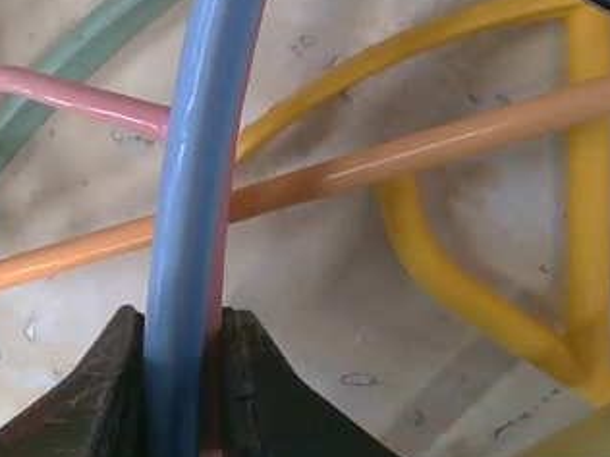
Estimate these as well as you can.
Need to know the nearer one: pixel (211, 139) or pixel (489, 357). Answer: Pixel (211, 139)
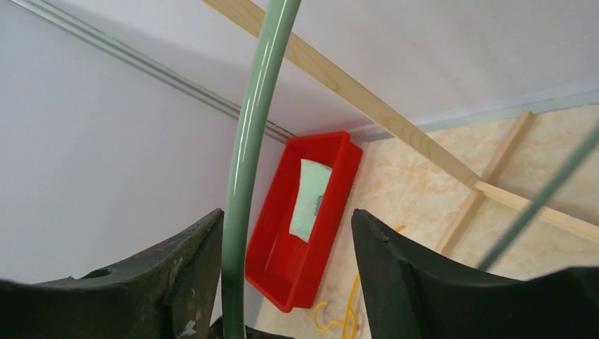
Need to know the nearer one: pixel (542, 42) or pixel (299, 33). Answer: Pixel (542, 42)
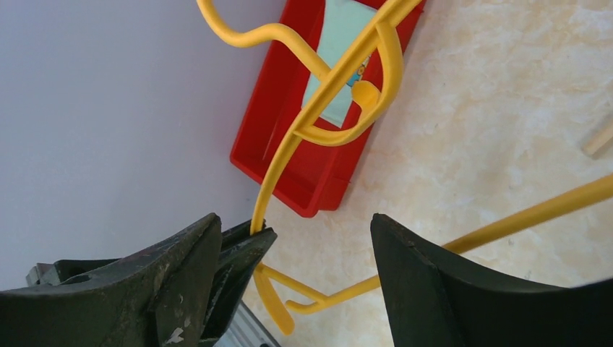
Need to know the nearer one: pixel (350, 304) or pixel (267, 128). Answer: Pixel (350, 304)
